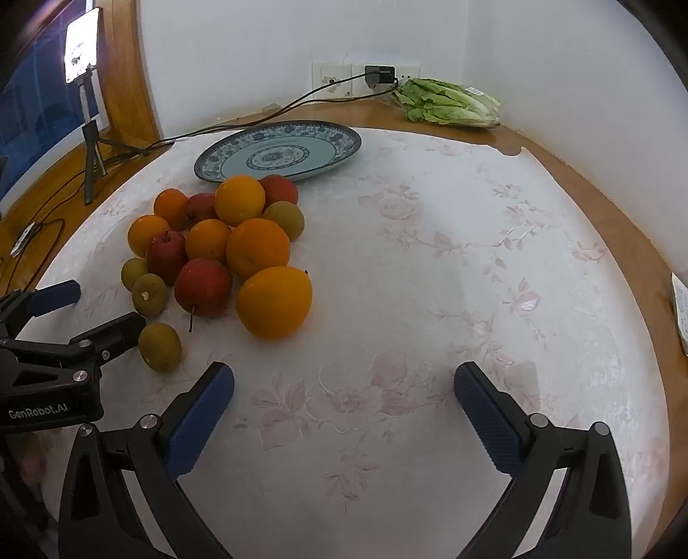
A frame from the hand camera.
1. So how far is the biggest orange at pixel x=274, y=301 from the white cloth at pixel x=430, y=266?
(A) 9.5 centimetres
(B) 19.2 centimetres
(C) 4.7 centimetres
A
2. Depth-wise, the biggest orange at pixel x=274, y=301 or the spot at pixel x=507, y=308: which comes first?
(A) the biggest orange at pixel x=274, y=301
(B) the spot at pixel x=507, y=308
A
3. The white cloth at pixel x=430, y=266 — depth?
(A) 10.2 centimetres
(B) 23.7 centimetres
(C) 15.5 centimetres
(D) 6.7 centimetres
C
